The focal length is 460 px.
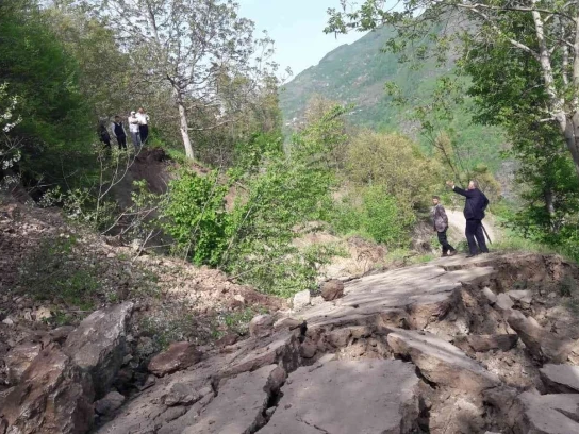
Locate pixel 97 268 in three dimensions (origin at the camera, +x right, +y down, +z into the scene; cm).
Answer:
(-300, 81, 734)

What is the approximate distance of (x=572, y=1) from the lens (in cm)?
989

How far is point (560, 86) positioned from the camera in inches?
414

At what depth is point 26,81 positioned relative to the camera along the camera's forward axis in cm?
973

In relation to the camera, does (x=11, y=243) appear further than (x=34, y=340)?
Yes

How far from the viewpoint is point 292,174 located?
9011 mm

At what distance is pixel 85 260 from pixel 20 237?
1214 millimetres

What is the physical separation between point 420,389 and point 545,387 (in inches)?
59.6

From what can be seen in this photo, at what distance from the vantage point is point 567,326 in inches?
275

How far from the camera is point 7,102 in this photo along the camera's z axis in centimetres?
886

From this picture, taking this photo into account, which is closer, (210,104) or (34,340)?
(34,340)

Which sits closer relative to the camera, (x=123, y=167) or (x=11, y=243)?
(x=11, y=243)

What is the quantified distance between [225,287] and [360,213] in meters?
17.9

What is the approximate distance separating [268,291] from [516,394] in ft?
18.5

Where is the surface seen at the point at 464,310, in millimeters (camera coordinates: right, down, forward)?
(2364, 1256, 6184)

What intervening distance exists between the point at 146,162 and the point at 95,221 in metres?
8.71

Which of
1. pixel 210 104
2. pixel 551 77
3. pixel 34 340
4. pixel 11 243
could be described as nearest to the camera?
pixel 34 340

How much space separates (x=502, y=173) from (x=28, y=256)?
8114 centimetres

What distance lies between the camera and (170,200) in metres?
9.33

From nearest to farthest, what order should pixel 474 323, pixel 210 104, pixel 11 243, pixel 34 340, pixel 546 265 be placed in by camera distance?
1. pixel 34 340
2. pixel 474 323
3. pixel 11 243
4. pixel 546 265
5. pixel 210 104

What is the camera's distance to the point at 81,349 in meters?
4.49

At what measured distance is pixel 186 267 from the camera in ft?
28.4

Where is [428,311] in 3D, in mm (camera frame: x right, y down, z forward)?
(1749, 1185, 5782)
